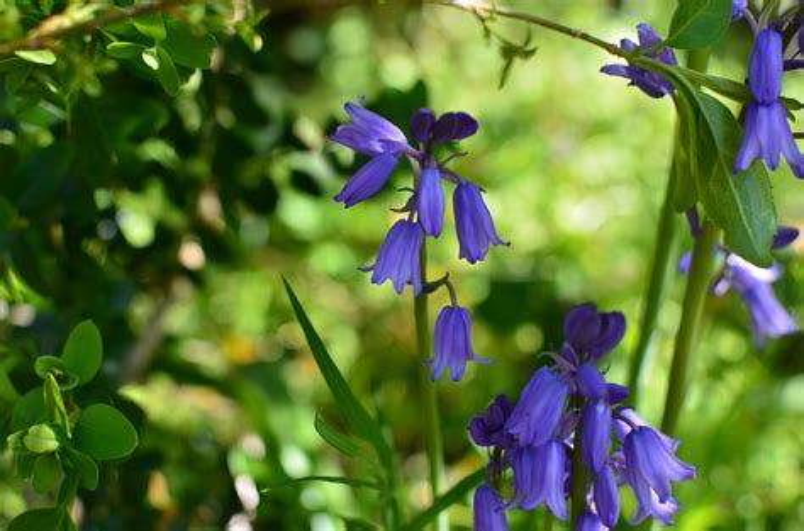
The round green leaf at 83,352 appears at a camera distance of 492 millimetres.
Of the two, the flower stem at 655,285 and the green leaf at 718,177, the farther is the flower stem.
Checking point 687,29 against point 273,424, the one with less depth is point 687,29.
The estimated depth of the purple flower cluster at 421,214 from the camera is 472 millimetres.
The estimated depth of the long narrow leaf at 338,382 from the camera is 501 millimetres.
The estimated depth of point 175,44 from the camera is 494 millimetres.
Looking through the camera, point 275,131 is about 671 millimetres away.
